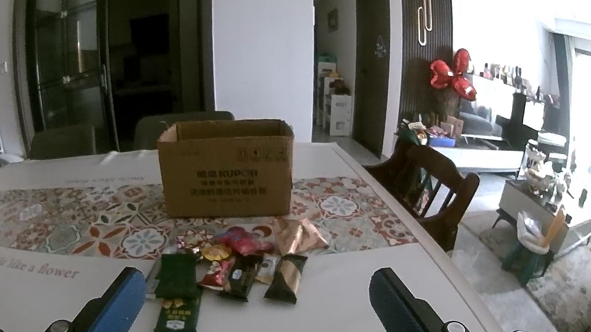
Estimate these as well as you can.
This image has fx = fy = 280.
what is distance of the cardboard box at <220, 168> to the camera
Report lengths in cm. 46.0
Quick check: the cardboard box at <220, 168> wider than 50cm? no
